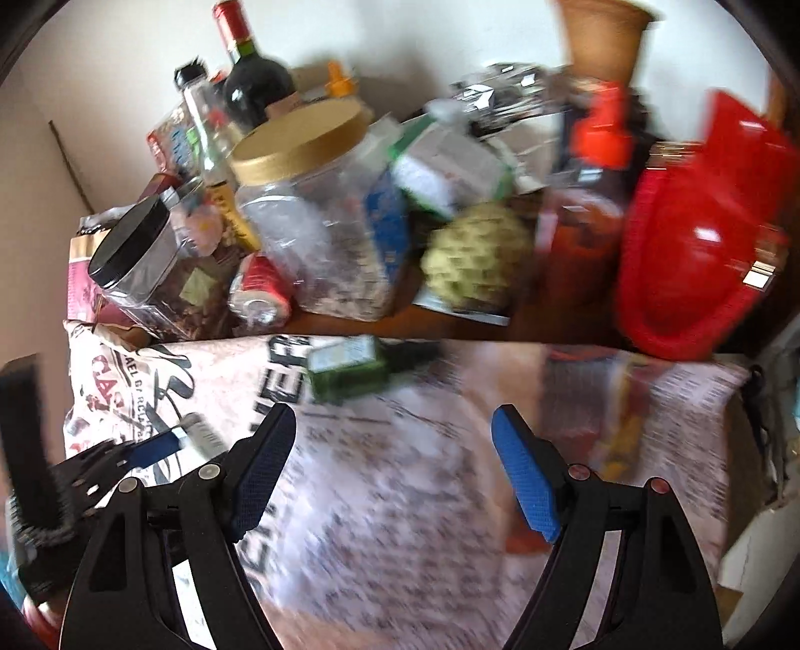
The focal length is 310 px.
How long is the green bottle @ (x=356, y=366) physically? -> About 9.5 cm
